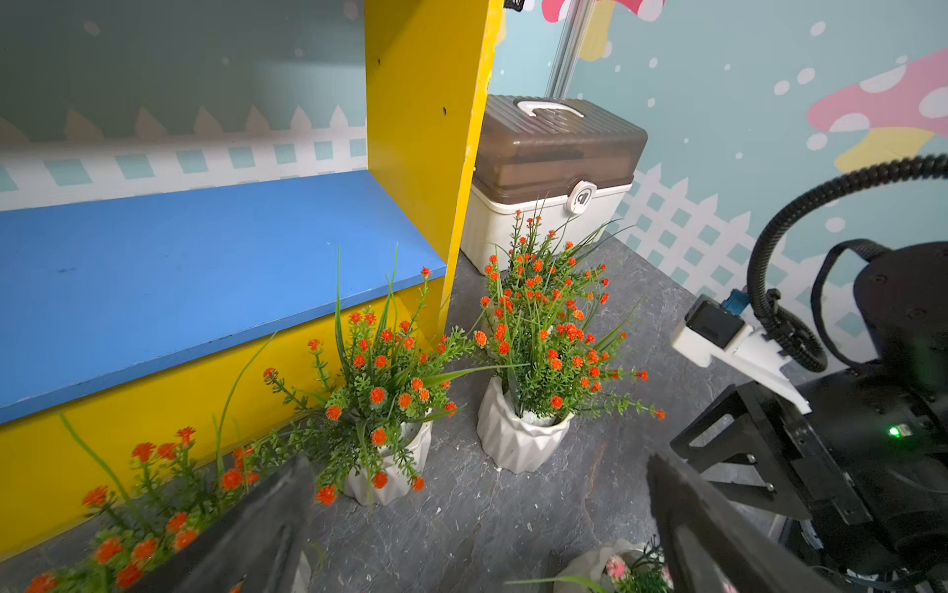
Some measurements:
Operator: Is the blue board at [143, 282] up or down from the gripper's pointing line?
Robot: Go down.
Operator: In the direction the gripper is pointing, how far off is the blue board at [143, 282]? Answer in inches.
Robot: I'd say 6.4 inches.
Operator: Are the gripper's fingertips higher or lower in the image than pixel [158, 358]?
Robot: In the image, the gripper's fingertips appear lower than pixel [158, 358].
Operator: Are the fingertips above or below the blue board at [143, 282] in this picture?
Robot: In the picture, the fingertips are below the blue board at [143, 282].
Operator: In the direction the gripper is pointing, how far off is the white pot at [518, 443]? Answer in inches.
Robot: I'd say 6.1 inches.
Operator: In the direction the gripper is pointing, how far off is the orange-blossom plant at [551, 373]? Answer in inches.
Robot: I'd say 5.6 inches.
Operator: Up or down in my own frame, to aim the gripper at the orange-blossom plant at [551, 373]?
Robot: Shift down.
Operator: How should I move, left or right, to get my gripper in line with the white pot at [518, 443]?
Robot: Right!
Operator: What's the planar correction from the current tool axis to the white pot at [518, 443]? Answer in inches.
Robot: Move 1.5 inches to the right and 6.9 inches down.
